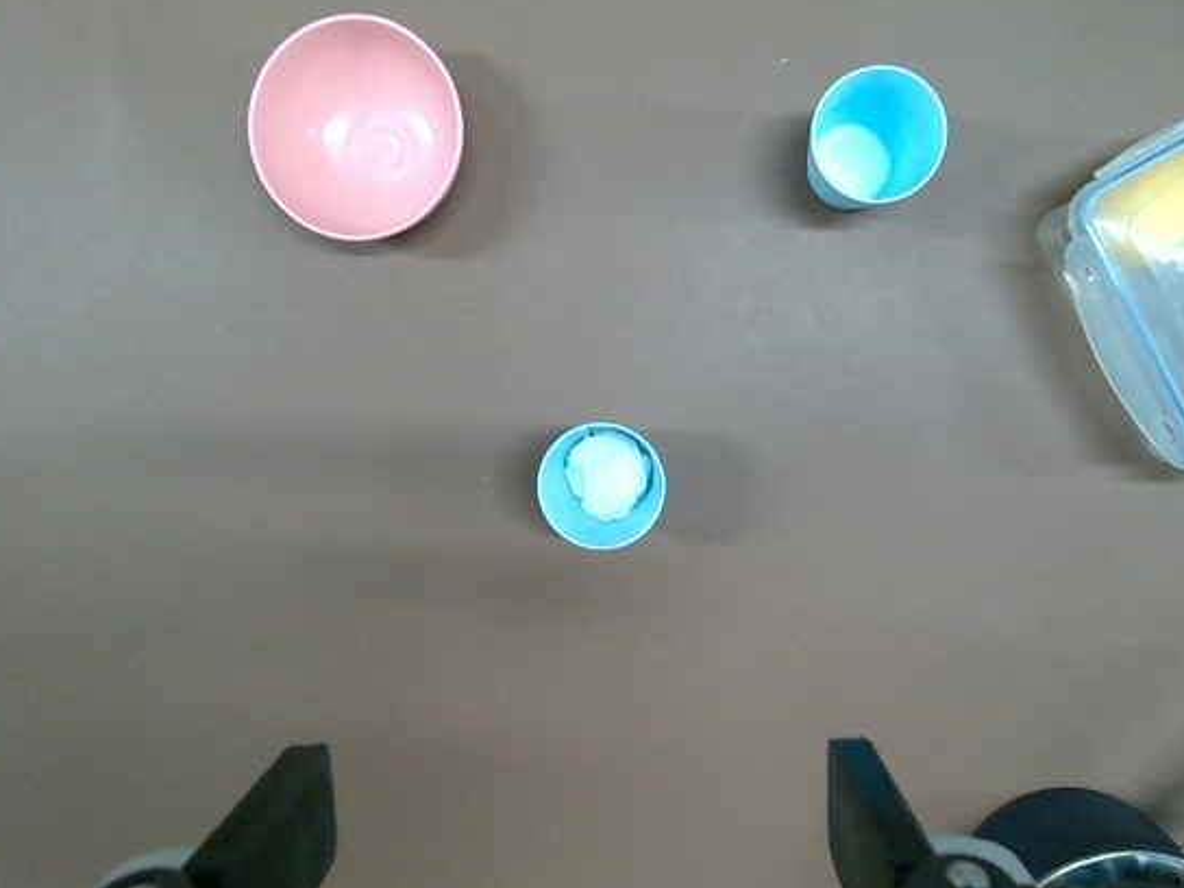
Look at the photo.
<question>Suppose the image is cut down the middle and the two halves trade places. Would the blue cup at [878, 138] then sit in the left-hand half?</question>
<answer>Yes</answer>
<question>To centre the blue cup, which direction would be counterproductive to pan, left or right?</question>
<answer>Left</answer>
